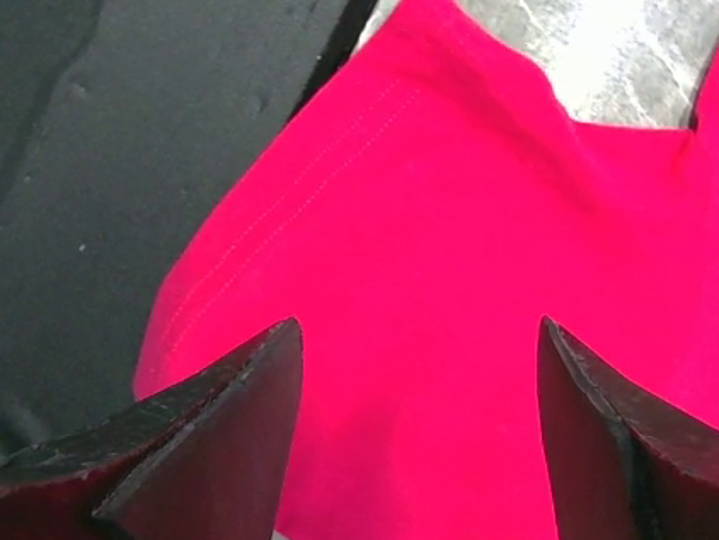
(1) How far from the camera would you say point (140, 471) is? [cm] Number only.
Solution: 7.6
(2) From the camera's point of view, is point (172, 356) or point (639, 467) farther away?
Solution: point (172, 356)
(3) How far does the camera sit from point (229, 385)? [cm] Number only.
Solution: 10.8
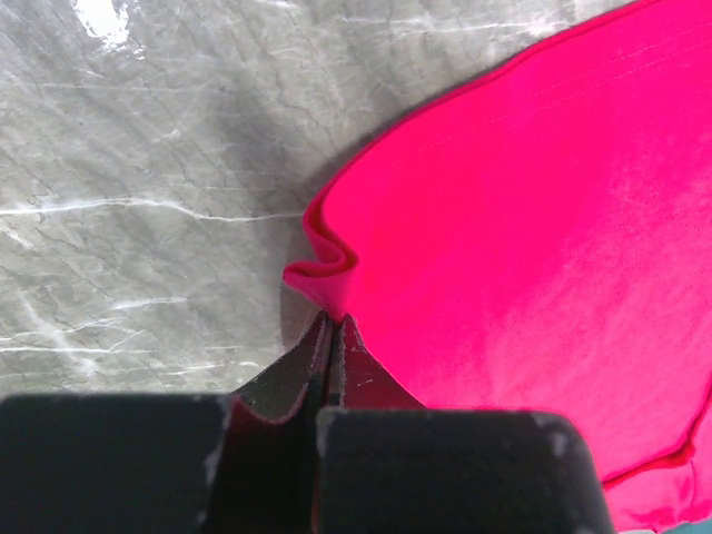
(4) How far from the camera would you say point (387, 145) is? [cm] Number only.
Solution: 15.4
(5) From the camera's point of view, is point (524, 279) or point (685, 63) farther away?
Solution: point (524, 279)
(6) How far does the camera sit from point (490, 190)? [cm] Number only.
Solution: 17.8
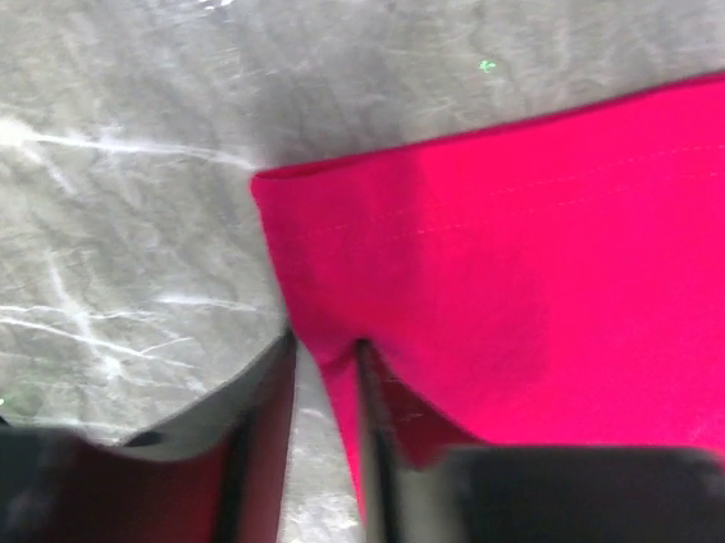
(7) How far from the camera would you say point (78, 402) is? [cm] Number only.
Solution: 16.5
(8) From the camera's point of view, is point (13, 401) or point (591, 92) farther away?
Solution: point (13, 401)
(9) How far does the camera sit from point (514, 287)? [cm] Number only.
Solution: 13.6
